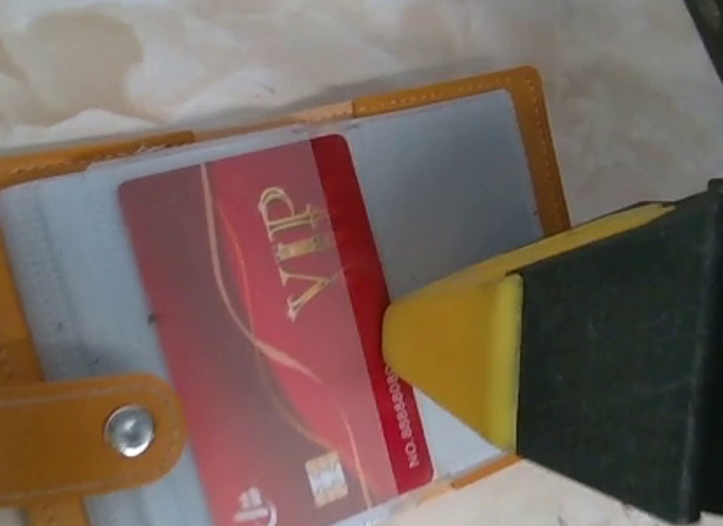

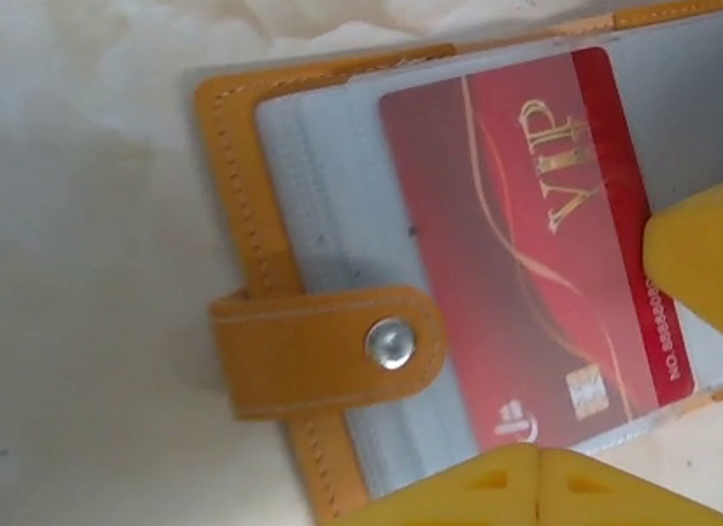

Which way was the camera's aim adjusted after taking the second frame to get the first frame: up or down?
Up.

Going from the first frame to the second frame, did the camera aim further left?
Yes.

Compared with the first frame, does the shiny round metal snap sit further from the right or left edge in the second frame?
Left.

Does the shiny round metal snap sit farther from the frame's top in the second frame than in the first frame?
No.

